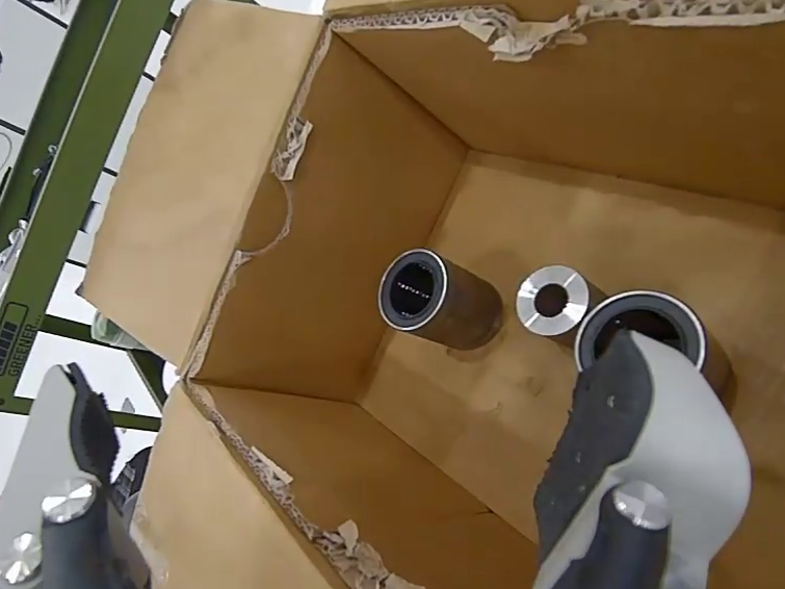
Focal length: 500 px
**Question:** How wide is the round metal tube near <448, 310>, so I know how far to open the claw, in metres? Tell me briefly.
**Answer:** Approximately 0.046 metres.

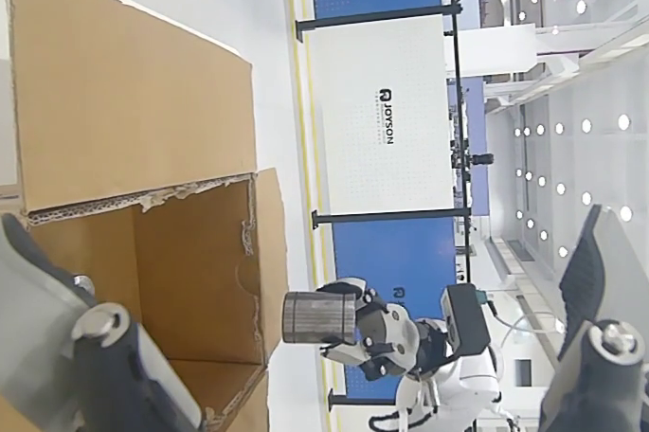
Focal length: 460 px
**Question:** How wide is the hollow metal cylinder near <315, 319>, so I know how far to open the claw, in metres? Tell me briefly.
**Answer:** Approximately 0.049 metres.

